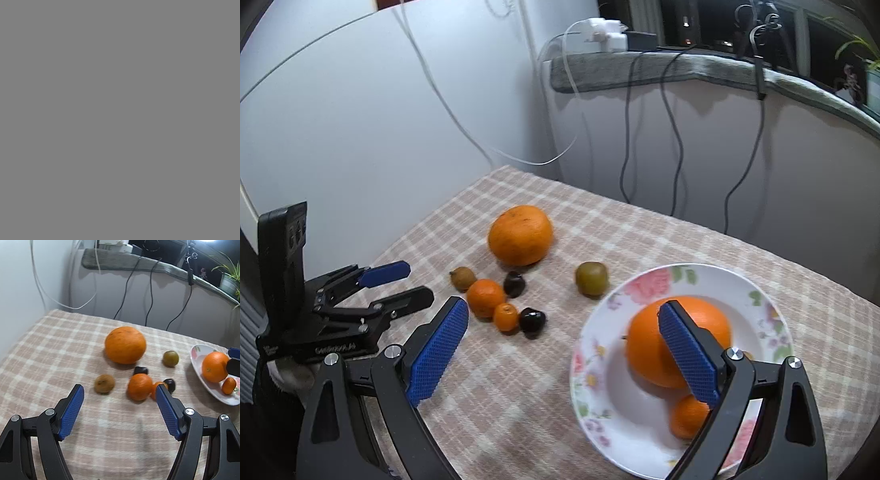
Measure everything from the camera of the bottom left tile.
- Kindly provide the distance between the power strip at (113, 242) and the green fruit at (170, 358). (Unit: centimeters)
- Approximately 43.5 centimetres.
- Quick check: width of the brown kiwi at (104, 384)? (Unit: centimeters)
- About 3.0 centimetres.
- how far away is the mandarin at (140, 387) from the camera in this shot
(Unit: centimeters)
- The camera is 16.7 centimetres from the mandarin at (140, 387).
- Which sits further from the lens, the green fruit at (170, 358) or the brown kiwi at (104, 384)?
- The more distant is the green fruit.
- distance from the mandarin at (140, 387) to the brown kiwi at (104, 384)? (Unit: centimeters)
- 4.8 centimetres or so.
